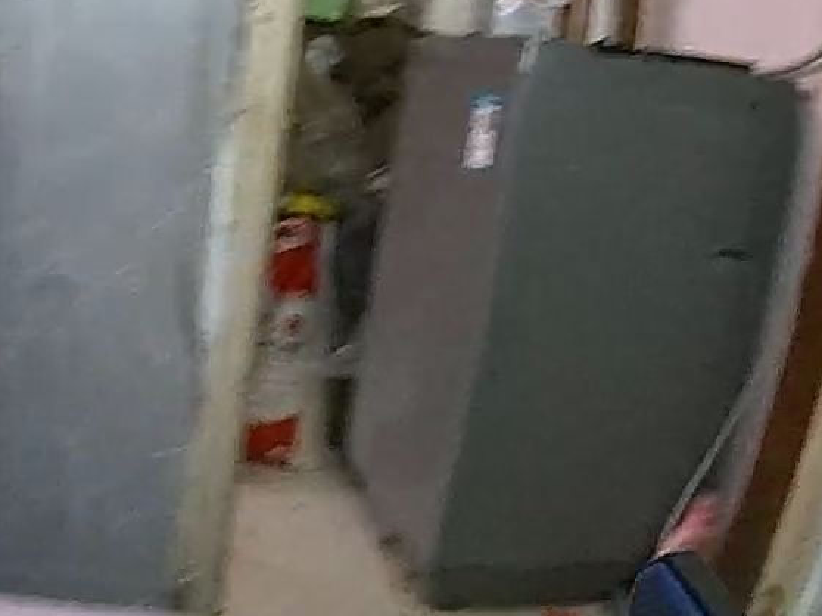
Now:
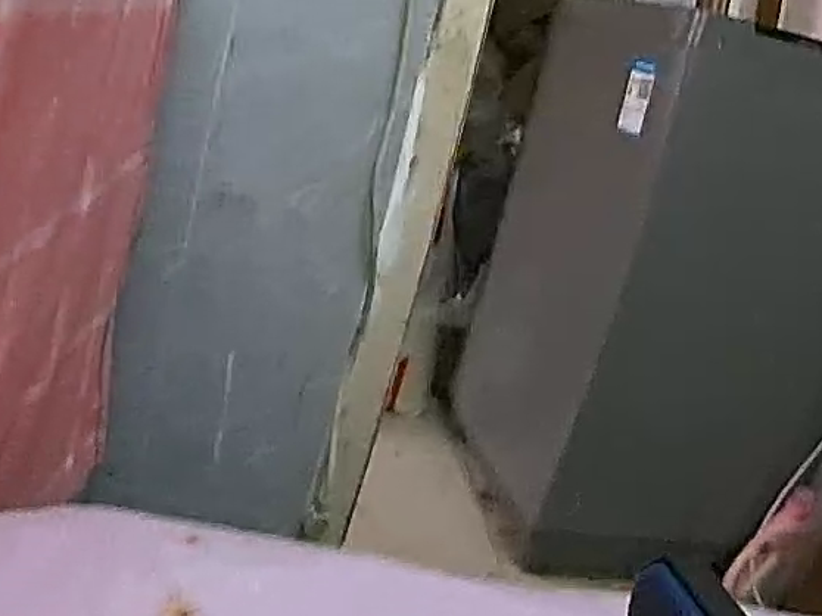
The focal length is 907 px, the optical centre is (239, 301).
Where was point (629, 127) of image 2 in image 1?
[477, 163]
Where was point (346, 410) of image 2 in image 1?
[198, 474]
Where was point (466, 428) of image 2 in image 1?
[363, 475]
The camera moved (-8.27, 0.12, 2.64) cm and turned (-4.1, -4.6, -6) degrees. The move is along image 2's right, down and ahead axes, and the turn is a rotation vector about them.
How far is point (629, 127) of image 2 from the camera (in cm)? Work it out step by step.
Match in image 1: (477, 163)
Lens distortion: too large to triangulate
Depth ≈ 115.2 cm
